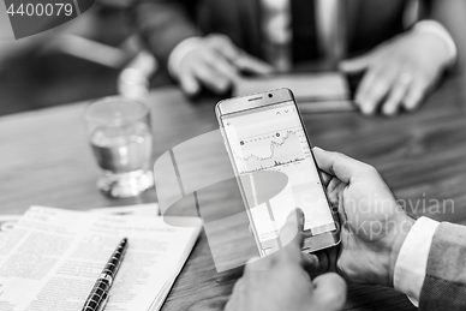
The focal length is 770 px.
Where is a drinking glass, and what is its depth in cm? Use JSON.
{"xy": [121, 144], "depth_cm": 82.8}
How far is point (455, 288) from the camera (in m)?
0.628
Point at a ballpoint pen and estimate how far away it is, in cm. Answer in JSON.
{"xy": [102, 286], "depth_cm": 66.3}
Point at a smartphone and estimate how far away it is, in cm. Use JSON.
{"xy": [282, 153], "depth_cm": 71.6}
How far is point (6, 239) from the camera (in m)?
0.740
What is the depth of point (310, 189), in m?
0.711
